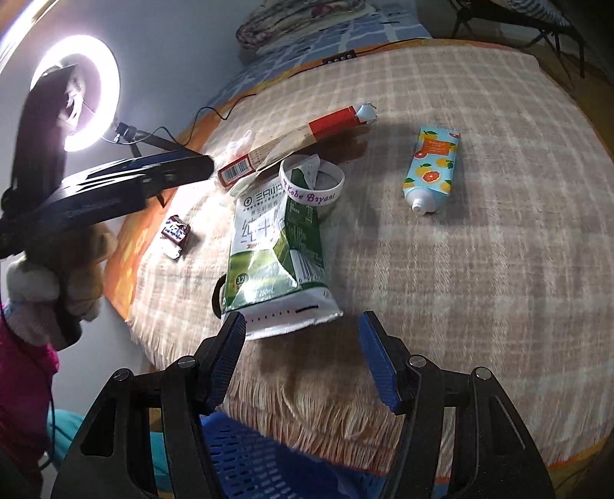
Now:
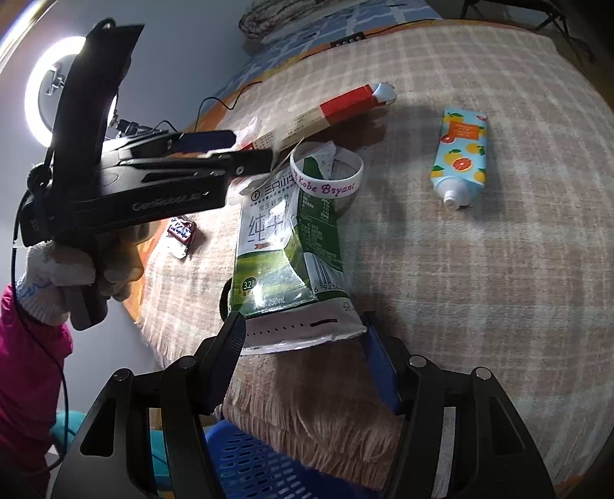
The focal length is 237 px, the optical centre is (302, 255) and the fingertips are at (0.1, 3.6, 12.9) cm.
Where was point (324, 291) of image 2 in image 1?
[307, 282]
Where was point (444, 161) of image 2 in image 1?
[415, 174]
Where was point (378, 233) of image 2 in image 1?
[355, 235]
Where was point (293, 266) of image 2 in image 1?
[281, 262]
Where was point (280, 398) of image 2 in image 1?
[267, 382]
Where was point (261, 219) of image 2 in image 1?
[253, 223]
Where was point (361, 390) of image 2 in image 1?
[340, 370]
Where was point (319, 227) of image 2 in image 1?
[303, 229]
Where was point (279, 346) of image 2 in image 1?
[268, 332]
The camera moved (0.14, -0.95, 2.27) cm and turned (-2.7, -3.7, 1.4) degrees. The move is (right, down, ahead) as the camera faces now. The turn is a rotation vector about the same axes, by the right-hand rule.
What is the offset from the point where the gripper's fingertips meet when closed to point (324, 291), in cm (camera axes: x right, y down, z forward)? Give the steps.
Match in image 1: (307, 282)
Lens distortion: small
Corrected for the turn = (307, 282) rotated by (2.7, 3.7, -1.4) degrees = (323, 270)
Shift in y = 270 − 291 = -21 px
Pixels from centre = 270 − 255 = 15 px
Depth = (focal length × move down − pixels from centre × move ahead) ÷ shift = (237 × (-0.95) − 15 × 2.27) ÷ (-21) = (-225.15 − 34.05) ÷ (-21) = -259.2 ÷ (-21) = 12.3 cm
Right of the camera = (x − centre x) × depth ÷ focal length = (324 − 302) × 12.3 ÷ 237 = 1.1 cm
Down from the camera = (y − centre y) × depth ÷ focal length = (291 − 255) × 12.3 ÷ 237 = 1.9 cm
Offset = (right, down, depth) − fingertips = (1.1, 1.9, 12.3) − (0.1, 3.6, 12.9) = (1.0, -1.7, -0.6) cm
Between the fingers? no
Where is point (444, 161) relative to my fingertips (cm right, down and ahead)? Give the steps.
Match in image 1: (415, 174)
Lens distortion: too large to triangulate
Depth by eye ≈ 12.6 cm
Right of the camera ≈ 9.4 cm
Down from the camera ≈ -6.1 cm
Offset = (right, down, depth) − fingertips = (9.4, -6.1, 12.6) − (0.1, 3.6, 12.9) = (9.3, -9.7, -0.3) cm
Between the fingers? no
